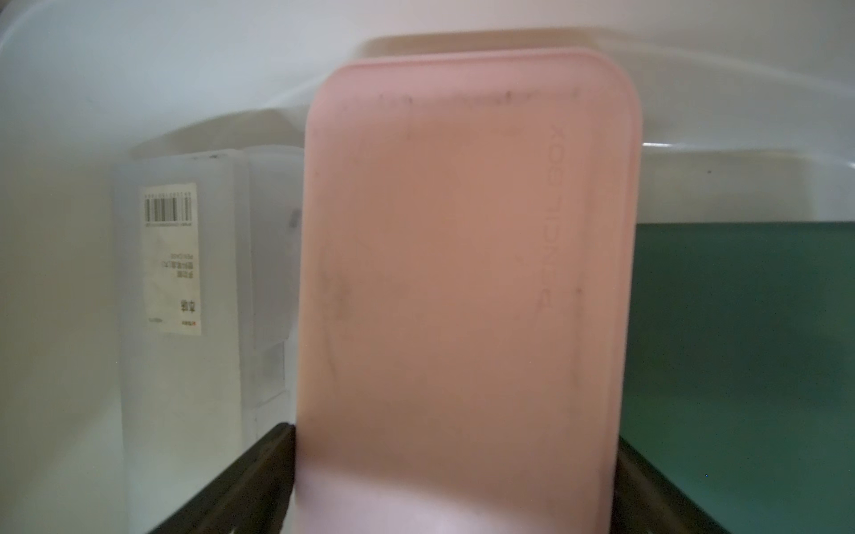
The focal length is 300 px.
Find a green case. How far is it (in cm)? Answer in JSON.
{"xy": [741, 346], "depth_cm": 8.8}
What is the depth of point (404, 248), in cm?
8.3
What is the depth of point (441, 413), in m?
0.084
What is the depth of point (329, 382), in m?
0.090
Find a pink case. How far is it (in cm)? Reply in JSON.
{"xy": [462, 253], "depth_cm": 8.1}
